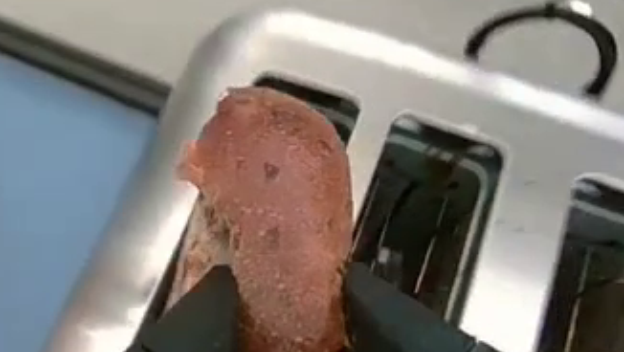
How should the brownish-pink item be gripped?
Grip it gently so that it doesn't get crushed or torn.

What's the distance to the spot at (x=270, y=219) from the camera position? Give it in meters. Number only.
0.100

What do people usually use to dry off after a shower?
A towel

Guess how far the spot at pixel (x=609, y=20) is from the lens. Give it in meters. Number only.
1.635

I need to know which of the spot at pixel (x=567, y=108) and the spot at pixel (x=198, y=20) is farther from the camera.
spot at pixel (x=198, y=20)

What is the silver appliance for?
It is normally used for toasting bread.

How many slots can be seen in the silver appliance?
Three slots can be seen, at least in part.

